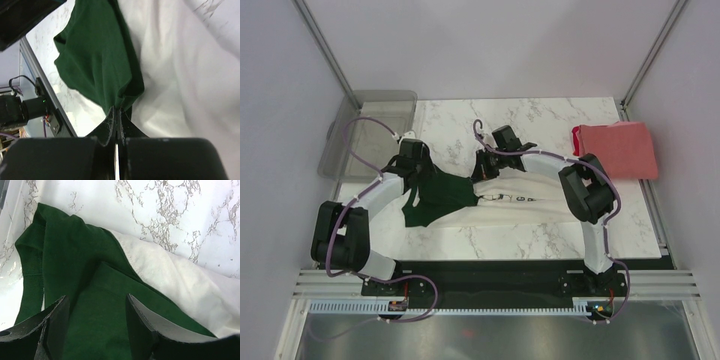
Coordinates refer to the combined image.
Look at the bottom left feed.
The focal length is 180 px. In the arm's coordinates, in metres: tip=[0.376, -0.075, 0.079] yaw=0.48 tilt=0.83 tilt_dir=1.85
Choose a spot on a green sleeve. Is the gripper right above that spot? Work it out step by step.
Green sleeve: pixel (86, 350)
Going straight down, the gripper lands at: (87, 291)
Gap right in the picture ≈ -0.001 m
Gap up in the picture ≈ -0.068 m
Picture right, in the arm's axes = (cos(yaw), sin(yaw)) = (cos(0.48), sin(0.48)) = (0.887, 0.462)
Picture up, in the arm's axes = (-sin(yaw), cos(yaw)) = (-0.462, 0.887)
Move = gap right × picture right + gap up × picture up = -0.001 × (0.887, 0.462) + (-0.068) × (-0.462, 0.887) = (0.031, -0.061) m
New position = tip + move = (0.376, -0.075) + (0.031, -0.061) = (0.407, -0.136) m
Distance to move = √(0.031² + (-0.061)²) = 0.068 m
Lined up (within 0.02 m)? 0.068 ≥ 0.02, so no
